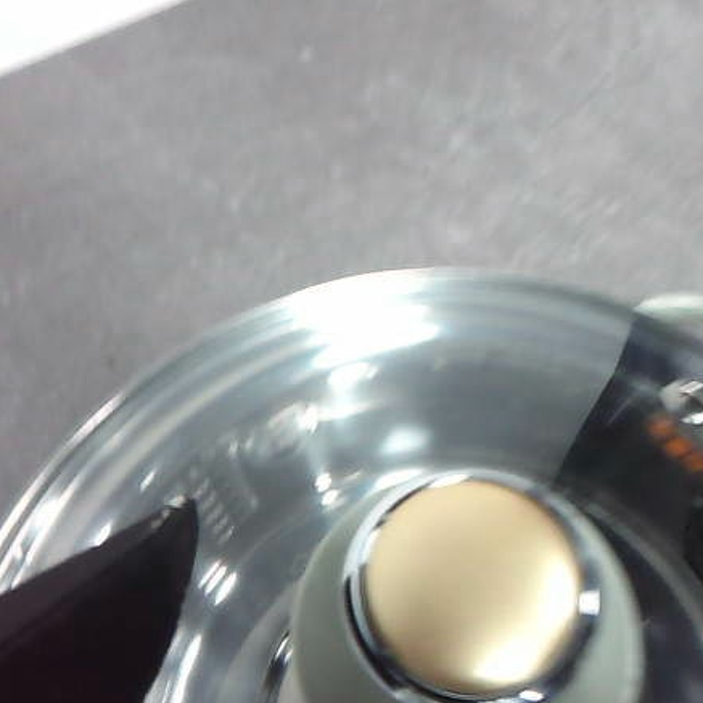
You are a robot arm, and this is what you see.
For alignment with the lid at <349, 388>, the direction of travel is left.
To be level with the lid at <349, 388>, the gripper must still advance 118 mm.
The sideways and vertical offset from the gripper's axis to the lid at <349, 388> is 33 mm left and 21 mm down.
